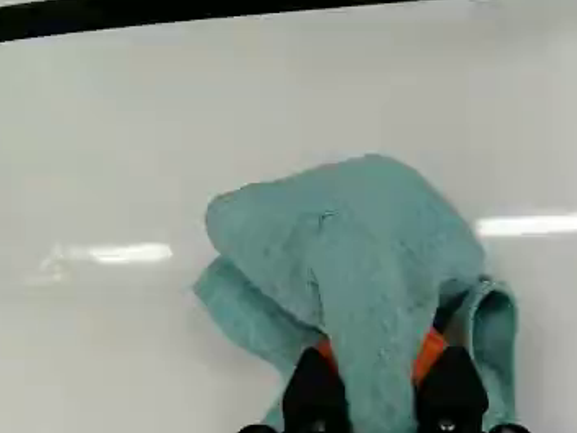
Query: Farther one, the spot at <237, 422> or the spot at <64, 87>?
A: the spot at <237, 422>
B: the spot at <64, 87>
Result: B
Query: Is the spot at <102, 79> or is the spot at <541, 291> the farther one from the camera?
A: the spot at <541, 291>
B: the spot at <102, 79>
Result: B
